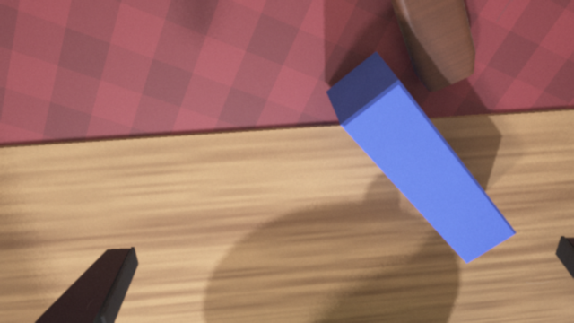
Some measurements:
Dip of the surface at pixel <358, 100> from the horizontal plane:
90°
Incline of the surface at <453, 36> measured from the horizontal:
0°
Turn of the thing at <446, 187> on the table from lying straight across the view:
50°
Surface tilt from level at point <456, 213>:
0°
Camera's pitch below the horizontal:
57°
